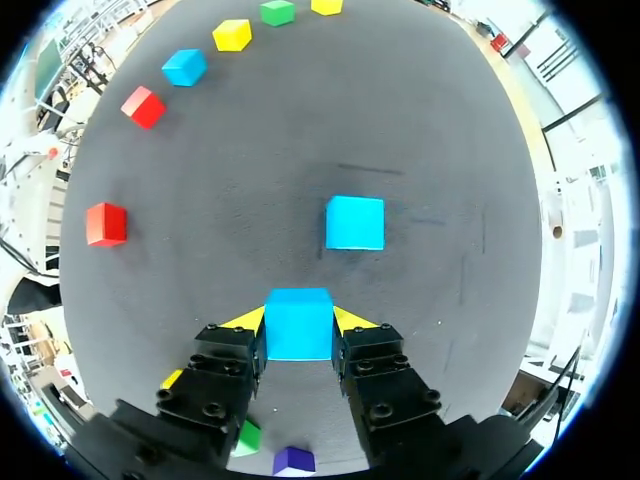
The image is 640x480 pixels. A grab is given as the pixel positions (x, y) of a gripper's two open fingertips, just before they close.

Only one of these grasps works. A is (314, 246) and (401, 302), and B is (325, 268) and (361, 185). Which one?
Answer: B

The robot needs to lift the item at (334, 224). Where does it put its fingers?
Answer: [[309, 225], [386, 227]]

